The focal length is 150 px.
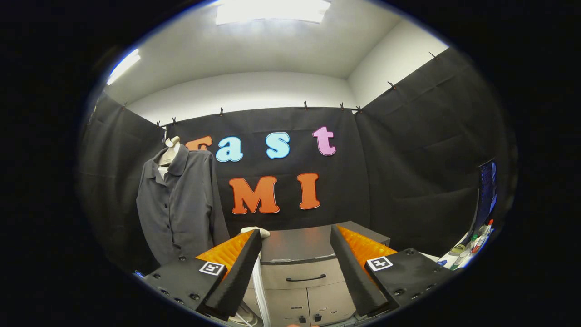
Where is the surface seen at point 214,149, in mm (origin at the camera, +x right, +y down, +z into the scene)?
(-723, -207, 1201)

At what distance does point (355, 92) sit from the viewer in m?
2.025

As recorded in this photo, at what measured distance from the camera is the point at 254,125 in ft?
4.286

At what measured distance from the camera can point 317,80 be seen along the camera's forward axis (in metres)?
2.020

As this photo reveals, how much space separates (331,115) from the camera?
1.450 meters

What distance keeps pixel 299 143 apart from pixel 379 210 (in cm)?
103.0

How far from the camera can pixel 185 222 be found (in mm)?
413

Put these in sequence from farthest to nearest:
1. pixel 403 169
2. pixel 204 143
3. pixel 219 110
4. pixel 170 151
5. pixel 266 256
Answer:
1. pixel 219 110
2. pixel 204 143
3. pixel 403 169
4. pixel 170 151
5. pixel 266 256

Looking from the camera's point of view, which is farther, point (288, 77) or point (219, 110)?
point (288, 77)

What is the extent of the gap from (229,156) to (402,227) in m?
1.600

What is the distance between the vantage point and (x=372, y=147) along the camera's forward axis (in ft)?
4.219

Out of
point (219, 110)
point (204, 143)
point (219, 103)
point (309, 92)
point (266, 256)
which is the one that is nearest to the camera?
point (266, 256)

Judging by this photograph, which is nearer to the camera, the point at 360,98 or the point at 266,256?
the point at 266,256

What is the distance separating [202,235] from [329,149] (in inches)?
48.62

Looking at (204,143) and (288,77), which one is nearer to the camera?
(204,143)

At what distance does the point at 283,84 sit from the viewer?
1882 millimetres

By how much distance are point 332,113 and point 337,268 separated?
5.074 feet

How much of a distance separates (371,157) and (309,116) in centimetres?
76.9

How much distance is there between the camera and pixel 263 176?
118.6cm

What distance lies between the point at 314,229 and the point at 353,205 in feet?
2.609

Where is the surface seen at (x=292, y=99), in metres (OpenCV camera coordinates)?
(-0.023, -1.092, 1.824)

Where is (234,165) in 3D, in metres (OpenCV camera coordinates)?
(-0.498, -0.038, 1.170)

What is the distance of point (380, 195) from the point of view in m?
1.180
